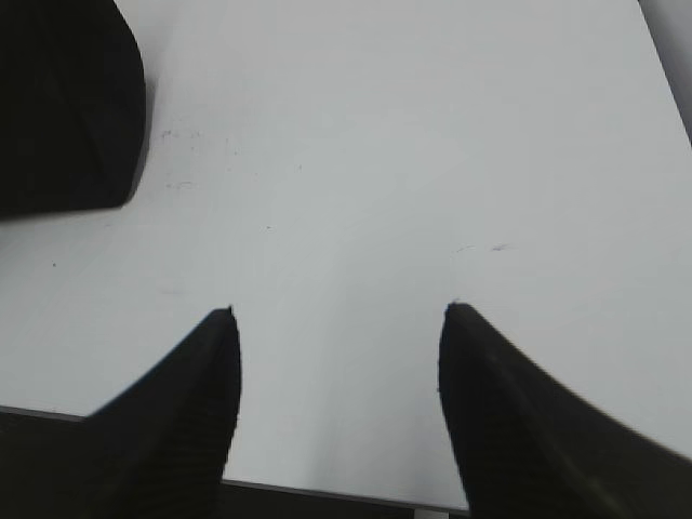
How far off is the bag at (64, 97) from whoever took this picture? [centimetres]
about 34.3 centimetres
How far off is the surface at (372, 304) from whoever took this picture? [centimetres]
about 37.6 centimetres
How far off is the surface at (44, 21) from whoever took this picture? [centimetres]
about 31.1 centimetres
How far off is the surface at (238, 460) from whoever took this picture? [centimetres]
about 32.3 centimetres
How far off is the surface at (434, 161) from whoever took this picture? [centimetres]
about 44.4 centimetres
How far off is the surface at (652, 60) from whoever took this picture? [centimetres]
about 50.6 centimetres
